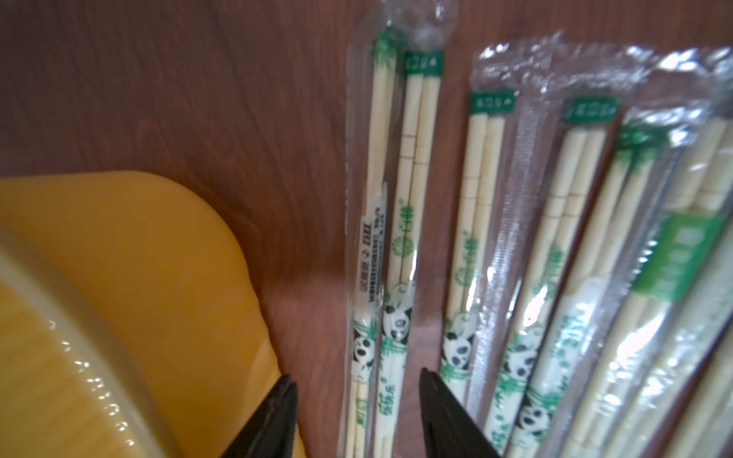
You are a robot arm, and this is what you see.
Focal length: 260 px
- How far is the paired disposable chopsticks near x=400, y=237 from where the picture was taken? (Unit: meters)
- 0.100 meters
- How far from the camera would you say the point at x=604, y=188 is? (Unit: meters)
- 0.081 meters
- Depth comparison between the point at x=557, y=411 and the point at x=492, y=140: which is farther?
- The point at x=557, y=411
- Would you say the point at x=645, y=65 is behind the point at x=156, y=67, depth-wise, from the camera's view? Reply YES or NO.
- NO
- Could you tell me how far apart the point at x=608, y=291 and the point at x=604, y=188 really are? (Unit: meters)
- 0.036 meters
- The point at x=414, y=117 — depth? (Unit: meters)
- 0.084 meters
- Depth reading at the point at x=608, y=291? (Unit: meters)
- 0.092 meters
